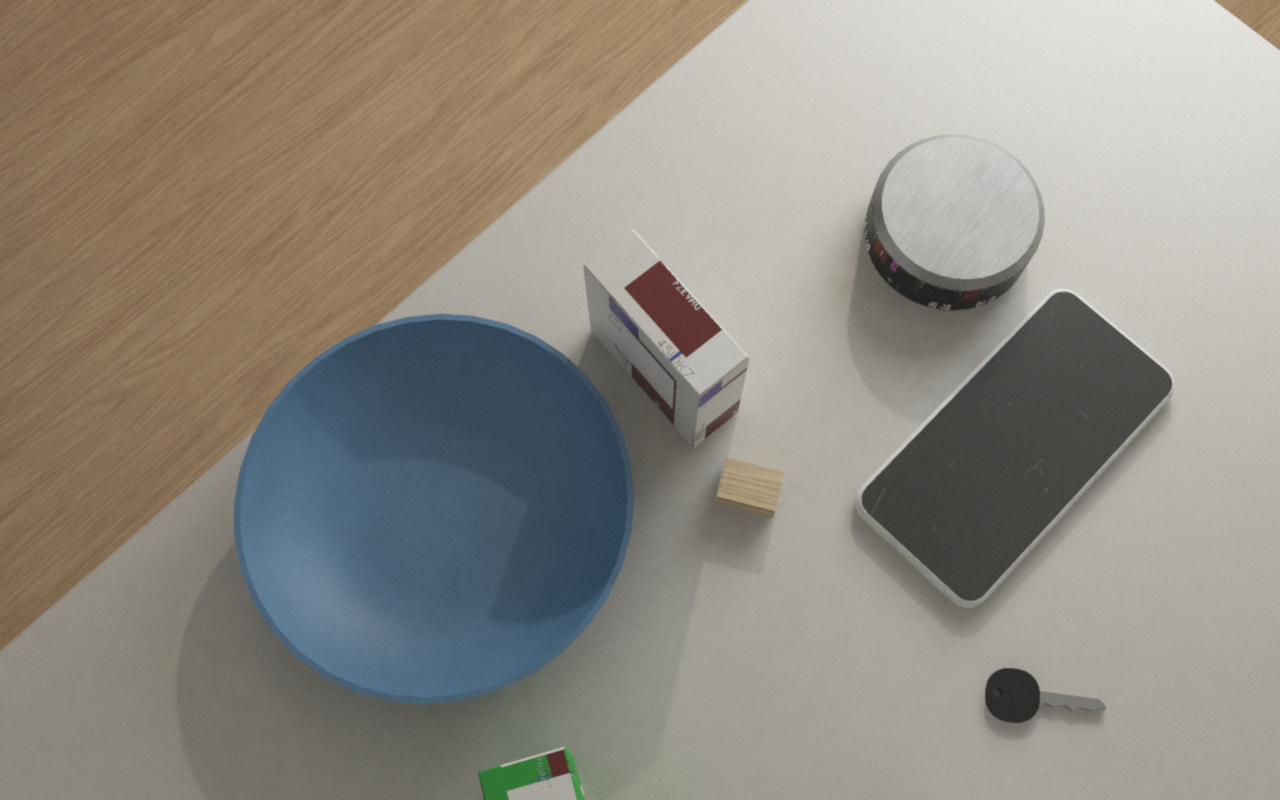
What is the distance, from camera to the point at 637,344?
0.607 meters

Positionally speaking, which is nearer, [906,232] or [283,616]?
[283,616]

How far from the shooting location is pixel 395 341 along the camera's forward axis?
63.9 cm

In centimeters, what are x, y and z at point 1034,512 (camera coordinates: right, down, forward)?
(18.8, 5.4, 63.2)

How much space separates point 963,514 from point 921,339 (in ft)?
0.306

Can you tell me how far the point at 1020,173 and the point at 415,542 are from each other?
13.67 inches

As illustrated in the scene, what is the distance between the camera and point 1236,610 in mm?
625

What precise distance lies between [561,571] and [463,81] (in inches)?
38.66

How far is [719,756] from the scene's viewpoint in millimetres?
606

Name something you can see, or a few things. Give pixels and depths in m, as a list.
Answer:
- bowl [433, 508]: 0.639 m
- can [953, 222]: 0.650 m

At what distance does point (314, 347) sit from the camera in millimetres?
1389

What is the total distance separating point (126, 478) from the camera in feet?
4.417

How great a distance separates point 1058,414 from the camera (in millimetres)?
647

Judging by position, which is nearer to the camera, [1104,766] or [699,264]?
[1104,766]

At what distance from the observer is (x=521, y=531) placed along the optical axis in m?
0.635

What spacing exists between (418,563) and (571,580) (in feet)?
0.247

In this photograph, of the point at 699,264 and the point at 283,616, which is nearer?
the point at 283,616

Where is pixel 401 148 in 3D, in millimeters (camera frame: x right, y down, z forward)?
(-262, -277, 1461)
